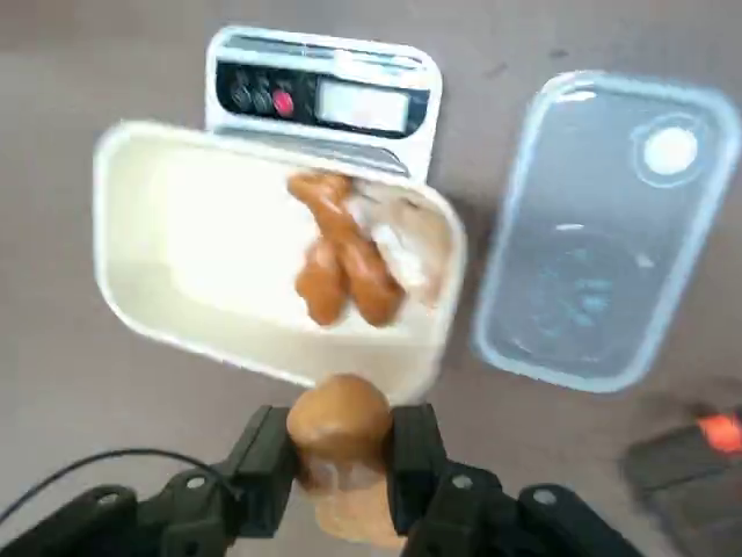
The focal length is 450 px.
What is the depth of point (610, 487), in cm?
32.5
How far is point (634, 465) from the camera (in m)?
0.315
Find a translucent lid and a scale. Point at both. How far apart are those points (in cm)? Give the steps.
Translucent lid: pixel (624, 165), depth ~ 25.9 cm
Scale: pixel (354, 101), depth ~ 26.7 cm
Difference in the image plane ~ 16.3 cm
Depth difference = 26.7 - 25.9 = 0.8 cm
Straight-line distance = sqrt(difference in the image plane**2 + depth difference**2) = sqrt(16.3**2 + 0.8**2) = 16.3 cm
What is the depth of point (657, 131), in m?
0.250
